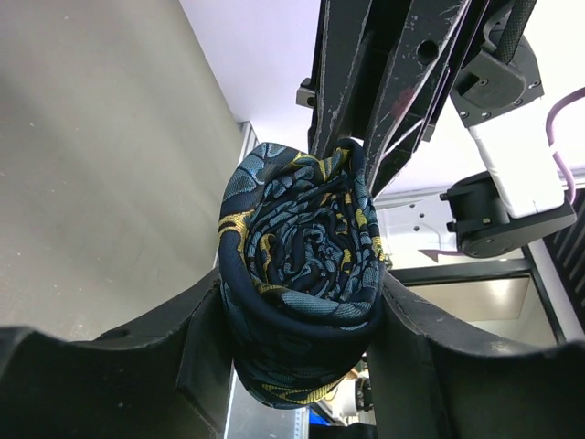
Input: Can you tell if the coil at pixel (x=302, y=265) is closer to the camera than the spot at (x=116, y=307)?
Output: yes
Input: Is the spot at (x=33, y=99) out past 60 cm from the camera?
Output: no
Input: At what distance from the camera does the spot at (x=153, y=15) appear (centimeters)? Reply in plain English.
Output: The spot at (x=153, y=15) has a depth from the camera of 45.9 cm.
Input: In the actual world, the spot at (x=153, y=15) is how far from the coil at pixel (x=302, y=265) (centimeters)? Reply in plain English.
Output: The direct distance between the spot at (x=153, y=15) and the coil at pixel (x=302, y=265) works out to 48.9 cm.
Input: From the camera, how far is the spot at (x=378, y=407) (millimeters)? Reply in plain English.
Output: The distance from the camera to the spot at (x=378, y=407) is 98 mm.
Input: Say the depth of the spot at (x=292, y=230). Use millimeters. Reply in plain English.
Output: From the viewpoint of this photo, the spot at (x=292, y=230) is 112 mm away.
